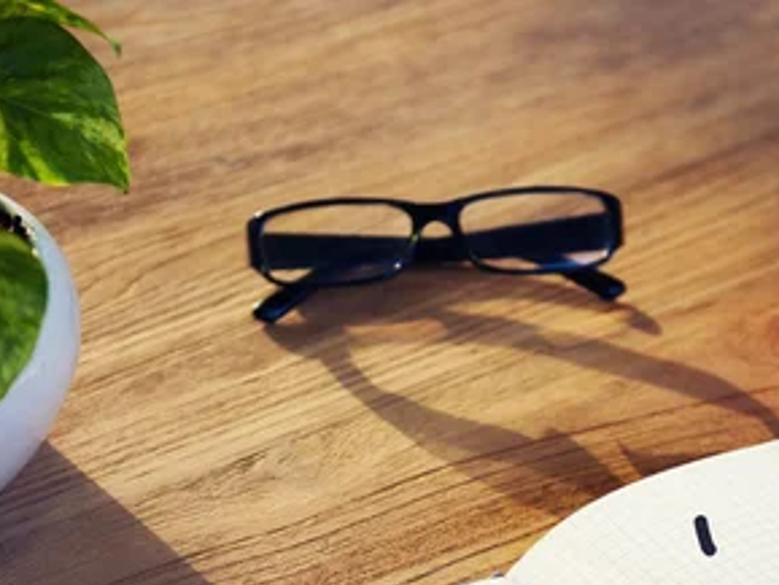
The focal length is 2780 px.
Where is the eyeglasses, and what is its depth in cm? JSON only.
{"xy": [402, 241], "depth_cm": 104.2}
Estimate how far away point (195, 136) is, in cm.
108.9
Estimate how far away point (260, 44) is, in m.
1.133
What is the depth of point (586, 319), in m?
1.031
